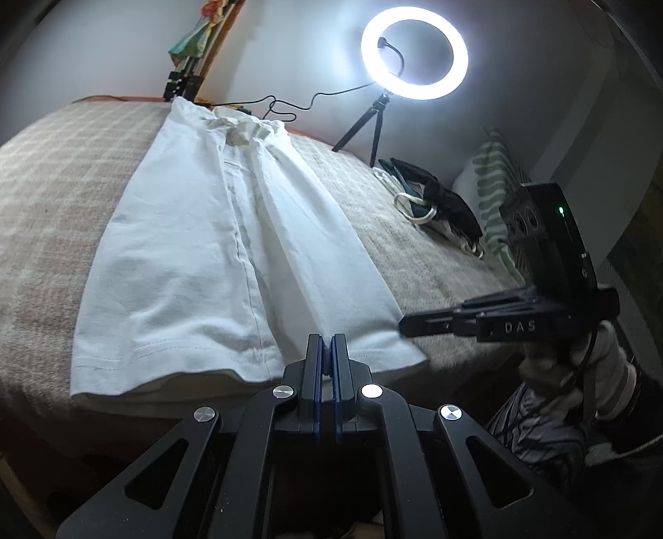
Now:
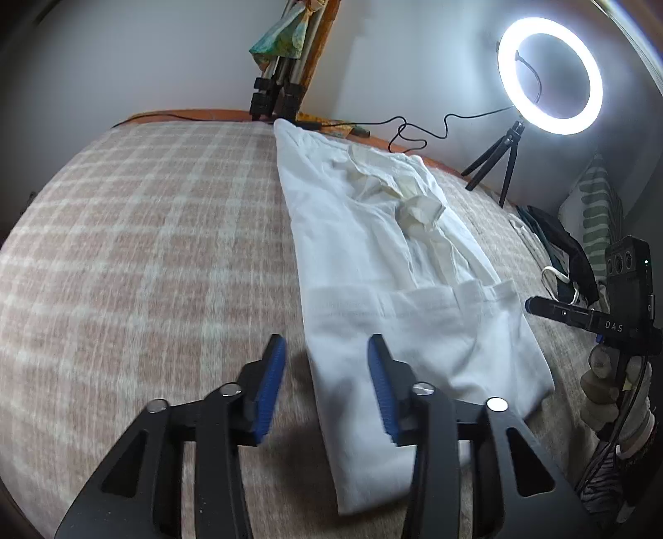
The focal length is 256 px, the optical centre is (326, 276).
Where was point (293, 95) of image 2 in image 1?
[194, 84]
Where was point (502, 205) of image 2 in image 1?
[371, 165]
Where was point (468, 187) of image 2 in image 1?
[334, 149]
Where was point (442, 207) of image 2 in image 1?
[262, 128]
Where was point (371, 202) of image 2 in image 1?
[213, 129]
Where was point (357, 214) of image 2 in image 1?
[200, 133]
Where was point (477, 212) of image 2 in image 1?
[328, 158]
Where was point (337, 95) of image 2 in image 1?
[229, 85]
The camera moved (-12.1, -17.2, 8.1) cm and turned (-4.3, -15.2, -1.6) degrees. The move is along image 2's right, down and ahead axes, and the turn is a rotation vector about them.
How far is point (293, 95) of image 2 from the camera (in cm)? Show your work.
In image 1: (194, 84)
Lens distortion: too large to triangulate
Estimated depth ≈ 33.4 cm
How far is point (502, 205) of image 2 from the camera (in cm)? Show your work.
In image 1: (371, 165)
Lens distortion: too large to triangulate
Estimated depth ≈ 48.1 cm
